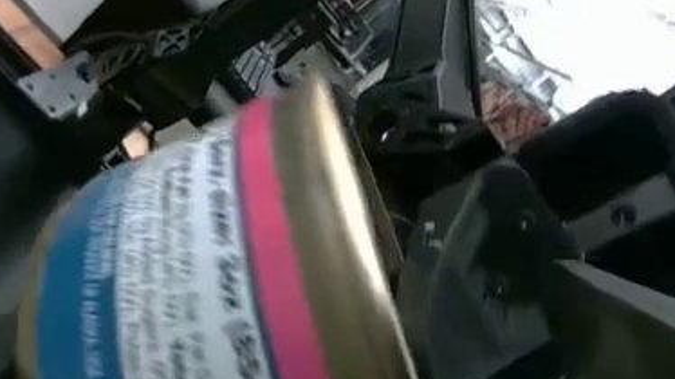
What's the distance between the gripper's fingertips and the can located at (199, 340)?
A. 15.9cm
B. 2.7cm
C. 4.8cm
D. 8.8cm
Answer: C
